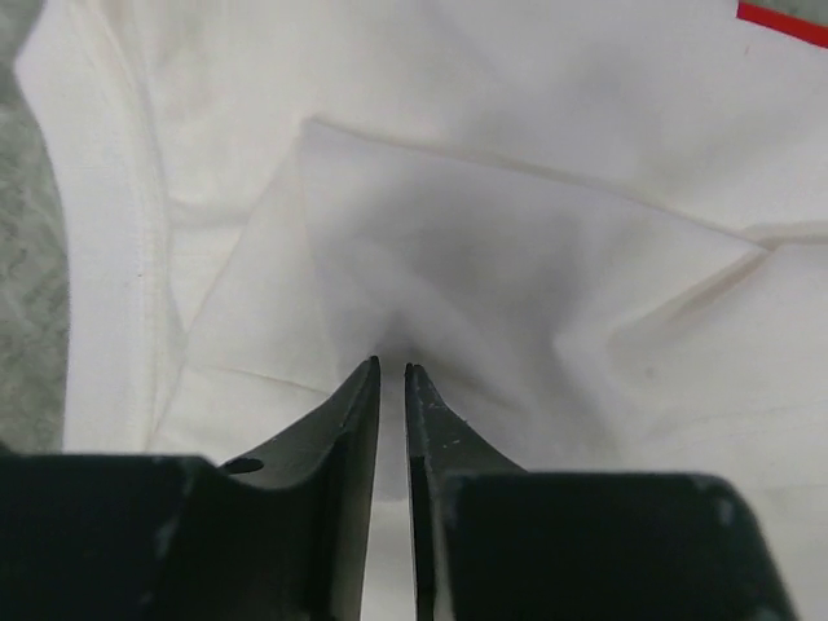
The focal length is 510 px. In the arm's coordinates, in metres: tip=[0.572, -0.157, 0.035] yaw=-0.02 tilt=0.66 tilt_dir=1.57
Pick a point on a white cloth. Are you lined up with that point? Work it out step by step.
White cloth: pixel (553, 201)
Going straight down, the gripper lands at: (394, 361)
Error right in the picture: about 0.046 m
Error up in the picture: about 0.050 m
Picture right, in the arm's axes = (cos(yaw), sin(yaw)) = (cos(-0.02), sin(-0.02)) = (1.000, -0.020)
Picture up, in the arm's axes = (-sin(yaw), cos(yaw)) = (0.020, 1.000)
Move = error right * picture right + error up * picture up = 0.046 * (1.000, -0.020) + 0.050 * (0.020, 1.000) = (0.047, 0.049) m
Target = tip + move = (0.572, -0.157) + (0.047, 0.049) = (0.619, -0.108) m
Length of the move = sqrt(0.047^2 + 0.049^2) = 0.068 m
Lined up (within 0.02 m)? 0.068 >= 0.02, so no
